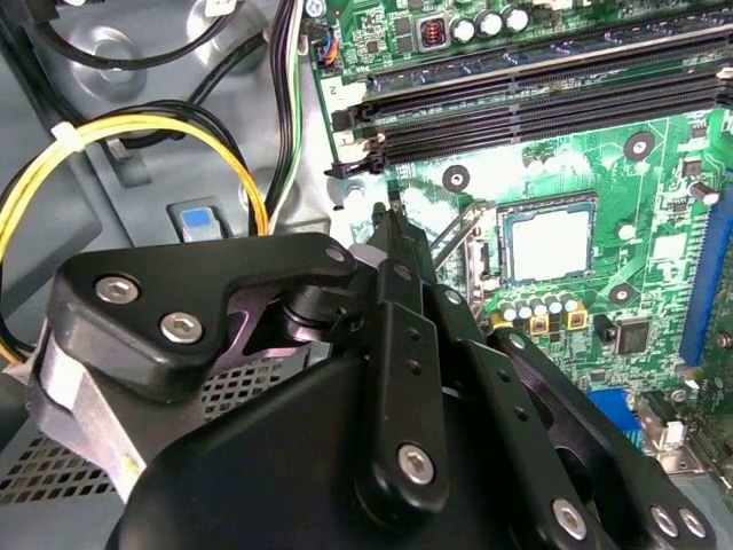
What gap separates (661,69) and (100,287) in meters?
0.197

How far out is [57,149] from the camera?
4.73 inches

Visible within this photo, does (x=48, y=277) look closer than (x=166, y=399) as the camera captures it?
No

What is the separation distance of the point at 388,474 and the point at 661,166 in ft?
0.623

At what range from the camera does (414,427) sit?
0.070m

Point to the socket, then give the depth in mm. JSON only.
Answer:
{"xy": [495, 235], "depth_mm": 205}

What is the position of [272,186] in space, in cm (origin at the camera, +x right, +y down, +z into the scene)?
(-3.8, -3.5, 18.6)

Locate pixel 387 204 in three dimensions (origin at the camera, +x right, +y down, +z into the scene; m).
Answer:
(0.010, -0.029, 0.199)

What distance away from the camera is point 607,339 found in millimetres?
228

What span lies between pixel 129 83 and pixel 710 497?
329 millimetres

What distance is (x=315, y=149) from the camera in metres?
0.195

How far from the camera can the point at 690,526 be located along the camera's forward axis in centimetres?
8.3

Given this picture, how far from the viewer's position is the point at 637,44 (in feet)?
0.443

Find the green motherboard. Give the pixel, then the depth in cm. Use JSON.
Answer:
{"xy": [641, 159], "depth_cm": 18.7}

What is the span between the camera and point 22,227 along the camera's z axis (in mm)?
158

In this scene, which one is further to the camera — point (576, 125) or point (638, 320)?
point (638, 320)

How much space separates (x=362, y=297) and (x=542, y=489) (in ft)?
0.199

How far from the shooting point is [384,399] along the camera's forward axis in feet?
0.241

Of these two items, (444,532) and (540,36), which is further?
(540,36)
